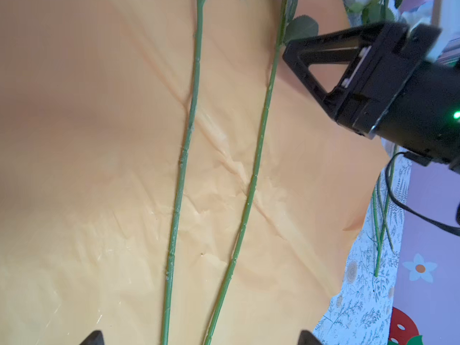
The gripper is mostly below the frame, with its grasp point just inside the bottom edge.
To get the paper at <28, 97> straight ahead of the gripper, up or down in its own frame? It's up.
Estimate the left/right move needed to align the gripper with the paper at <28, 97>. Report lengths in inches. Maybe 4.1in left.
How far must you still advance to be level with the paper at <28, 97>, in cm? Around 9.7cm forward.
